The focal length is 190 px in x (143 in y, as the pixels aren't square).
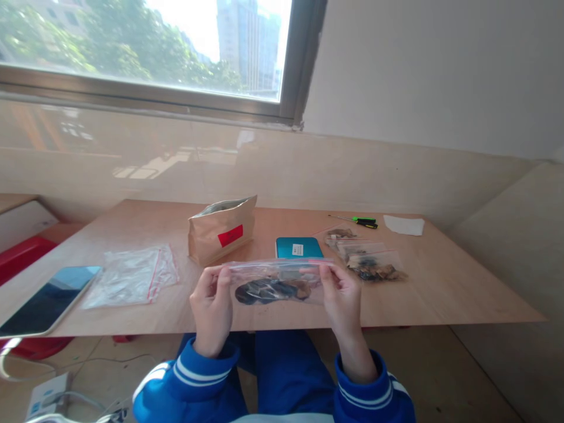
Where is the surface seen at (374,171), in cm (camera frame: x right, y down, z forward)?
(32.5, -18.6, 64.8)

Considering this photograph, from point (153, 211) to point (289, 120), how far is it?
60.6 cm

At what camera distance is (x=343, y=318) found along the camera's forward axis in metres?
0.237

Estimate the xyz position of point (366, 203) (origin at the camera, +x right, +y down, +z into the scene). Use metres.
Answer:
(0.350, -0.043, 0.756)

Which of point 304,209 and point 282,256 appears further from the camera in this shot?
point 304,209

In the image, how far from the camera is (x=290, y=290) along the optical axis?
275mm

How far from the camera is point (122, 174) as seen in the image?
81.73 inches

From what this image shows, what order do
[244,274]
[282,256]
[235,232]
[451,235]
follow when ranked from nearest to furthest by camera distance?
1. [244,274]
2. [235,232]
3. [282,256]
4. [451,235]

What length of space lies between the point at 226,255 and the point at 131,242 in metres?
0.277

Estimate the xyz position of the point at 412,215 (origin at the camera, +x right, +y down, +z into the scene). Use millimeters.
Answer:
(585, 28, 811)

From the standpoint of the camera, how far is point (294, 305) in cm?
42.2

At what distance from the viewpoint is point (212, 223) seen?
1.286 feet

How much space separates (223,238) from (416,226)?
2.395ft

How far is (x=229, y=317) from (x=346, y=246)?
16.29 inches

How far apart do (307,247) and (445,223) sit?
2.546 feet

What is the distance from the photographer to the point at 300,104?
1.664 ft

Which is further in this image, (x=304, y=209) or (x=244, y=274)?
(x=304, y=209)

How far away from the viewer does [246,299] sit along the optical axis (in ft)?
0.950

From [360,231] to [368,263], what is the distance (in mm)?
189

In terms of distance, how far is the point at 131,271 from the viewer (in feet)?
1.461

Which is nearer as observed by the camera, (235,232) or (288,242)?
(235,232)

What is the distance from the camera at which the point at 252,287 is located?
277mm

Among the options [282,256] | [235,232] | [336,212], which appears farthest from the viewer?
[336,212]
